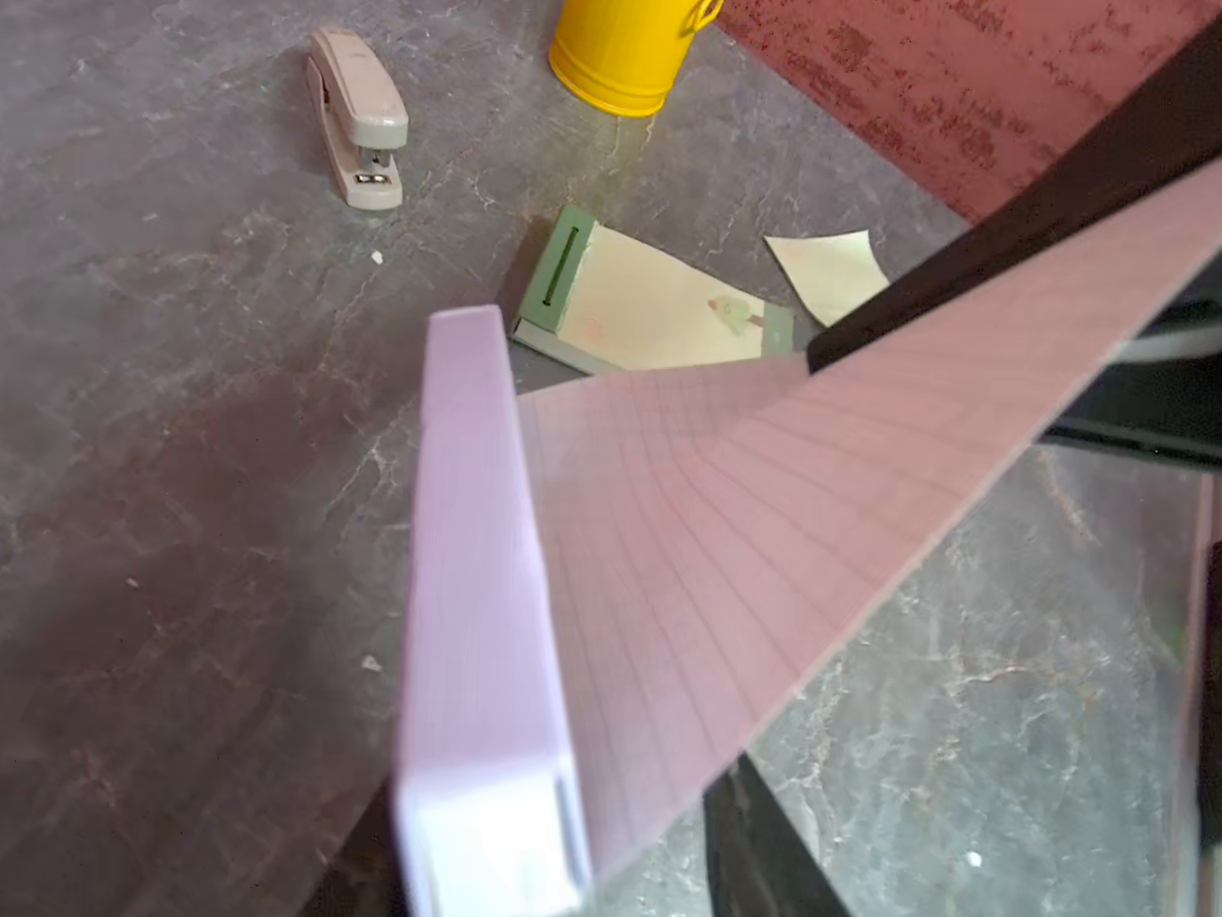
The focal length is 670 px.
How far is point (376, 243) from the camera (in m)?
0.336
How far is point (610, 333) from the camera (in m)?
0.333
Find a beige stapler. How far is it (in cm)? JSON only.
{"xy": [354, 98], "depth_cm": 32.1}
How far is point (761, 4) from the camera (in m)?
0.656
